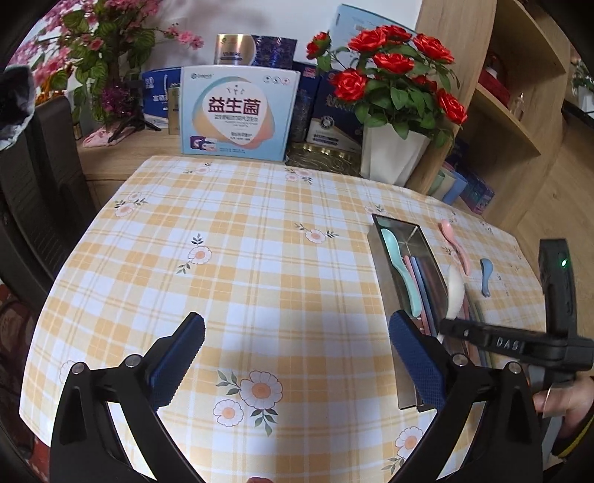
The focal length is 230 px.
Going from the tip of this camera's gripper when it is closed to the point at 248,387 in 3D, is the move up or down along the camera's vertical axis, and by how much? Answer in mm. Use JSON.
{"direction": "down", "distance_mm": 95}

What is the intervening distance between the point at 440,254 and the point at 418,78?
1.383 ft

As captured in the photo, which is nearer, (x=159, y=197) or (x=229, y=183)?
(x=159, y=197)

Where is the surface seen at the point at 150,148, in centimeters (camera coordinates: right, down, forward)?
(-42.0, -28.4, 52.1)

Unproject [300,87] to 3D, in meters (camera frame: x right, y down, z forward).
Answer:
(0.014, -0.461, 0.546)

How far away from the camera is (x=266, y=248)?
30.6 cm

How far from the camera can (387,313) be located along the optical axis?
10.27 inches

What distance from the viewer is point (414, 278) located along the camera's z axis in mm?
316

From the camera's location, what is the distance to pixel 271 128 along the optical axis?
0.49 meters

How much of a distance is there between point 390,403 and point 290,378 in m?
0.11

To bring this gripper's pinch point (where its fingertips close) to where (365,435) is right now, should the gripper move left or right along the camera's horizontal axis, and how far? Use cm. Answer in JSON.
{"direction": "right", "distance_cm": 6.9}

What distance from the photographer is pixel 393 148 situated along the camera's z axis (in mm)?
441

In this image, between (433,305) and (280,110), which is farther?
(280,110)

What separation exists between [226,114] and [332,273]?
429 millimetres

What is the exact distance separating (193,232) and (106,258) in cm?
13.7

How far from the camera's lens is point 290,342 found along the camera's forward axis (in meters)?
0.22

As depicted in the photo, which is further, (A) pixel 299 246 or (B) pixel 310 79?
(B) pixel 310 79

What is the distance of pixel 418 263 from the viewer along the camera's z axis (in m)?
0.33

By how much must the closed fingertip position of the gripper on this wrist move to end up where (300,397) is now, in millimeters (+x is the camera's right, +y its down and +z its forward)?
(5, 107, 52)

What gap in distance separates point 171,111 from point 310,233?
62.6 centimetres

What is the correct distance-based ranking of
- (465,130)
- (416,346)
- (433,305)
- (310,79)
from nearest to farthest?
1. (416,346)
2. (433,305)
3. (310,79)
4. (465,130)

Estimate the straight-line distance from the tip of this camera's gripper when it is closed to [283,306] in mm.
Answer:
124

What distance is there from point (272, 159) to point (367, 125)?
25.1 cm

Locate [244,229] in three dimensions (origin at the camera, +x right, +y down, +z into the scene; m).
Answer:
(-0.073, -0.025, 0.321)

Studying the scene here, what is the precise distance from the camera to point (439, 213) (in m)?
0.49

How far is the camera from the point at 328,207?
0.40 metres

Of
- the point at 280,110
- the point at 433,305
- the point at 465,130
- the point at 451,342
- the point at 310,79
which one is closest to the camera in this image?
the point at 451,342
